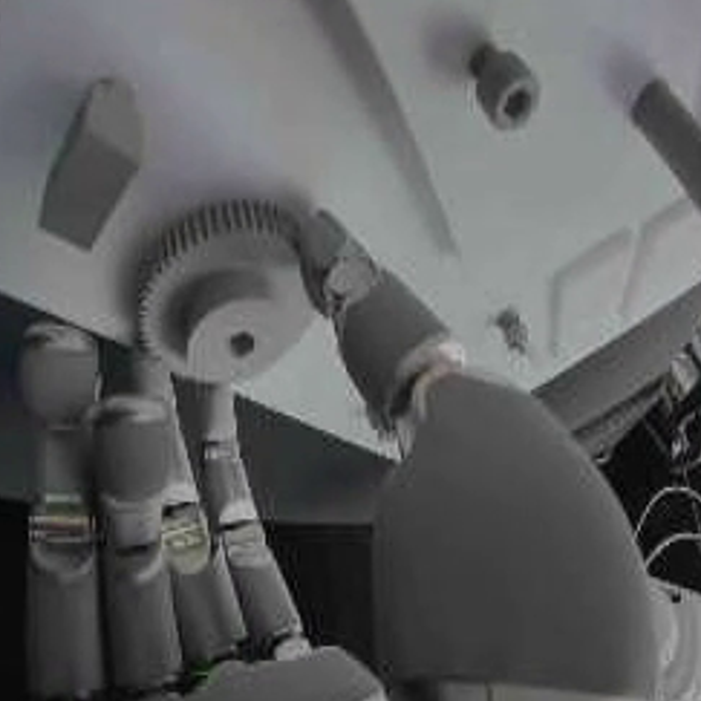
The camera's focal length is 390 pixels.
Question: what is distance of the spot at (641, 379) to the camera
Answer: Maybe 55.9 cm.

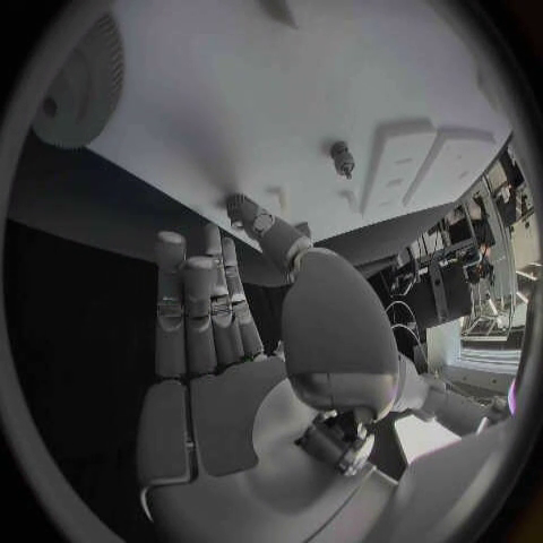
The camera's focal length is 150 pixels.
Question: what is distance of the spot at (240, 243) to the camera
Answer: Maybe 23.0 cm.

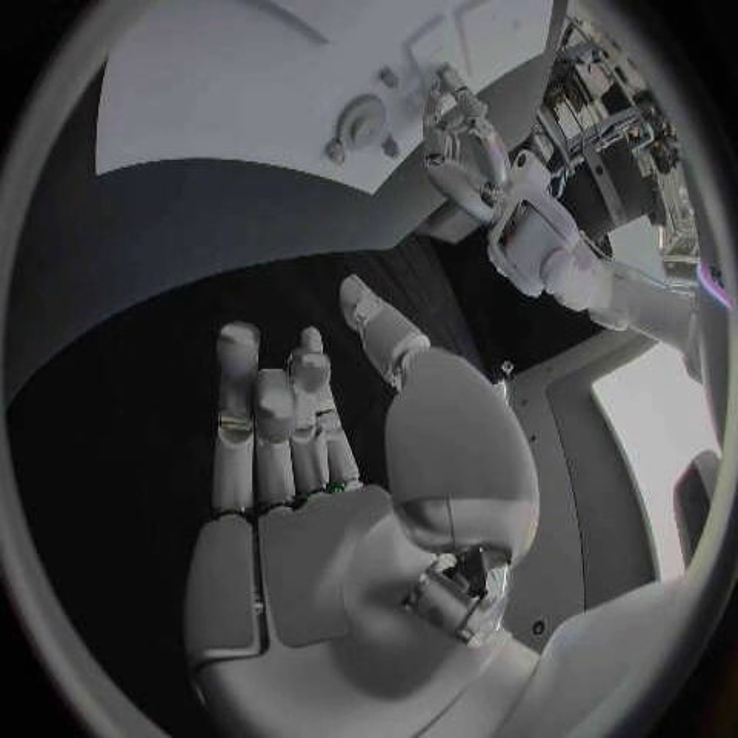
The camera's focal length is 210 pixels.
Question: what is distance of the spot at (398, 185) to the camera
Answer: Maybe 37.5 cm.

